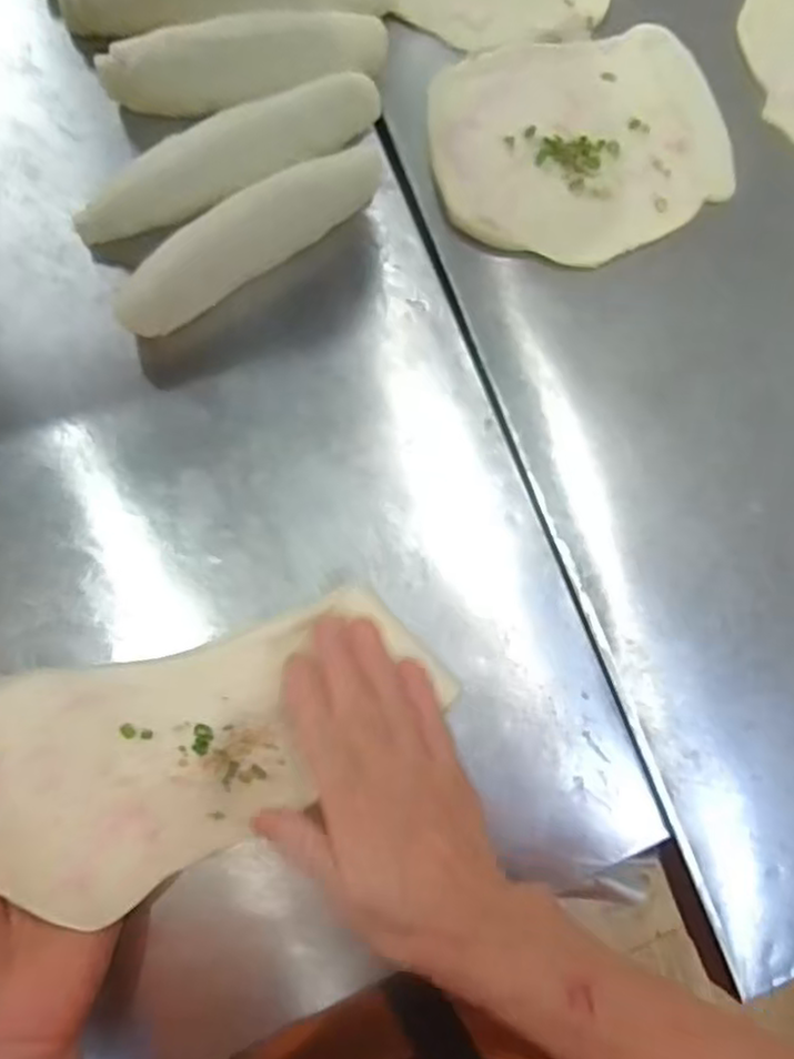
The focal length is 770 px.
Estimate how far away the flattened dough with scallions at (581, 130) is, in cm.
44.2
